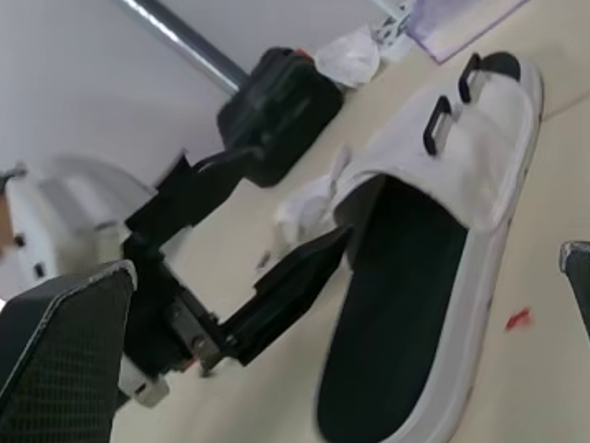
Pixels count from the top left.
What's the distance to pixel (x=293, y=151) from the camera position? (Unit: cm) Looks like 72.5 cm.
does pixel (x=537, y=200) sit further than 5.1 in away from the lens Yes.
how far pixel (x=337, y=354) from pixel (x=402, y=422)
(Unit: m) Straight line: 0.076 m.
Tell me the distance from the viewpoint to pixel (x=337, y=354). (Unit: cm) Approximately 33.0 cm.
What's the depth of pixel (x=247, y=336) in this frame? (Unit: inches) The camera is 12.4 in from pixel (x=247, y=336).
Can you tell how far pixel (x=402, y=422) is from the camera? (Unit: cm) Approximately 25.8 cm.
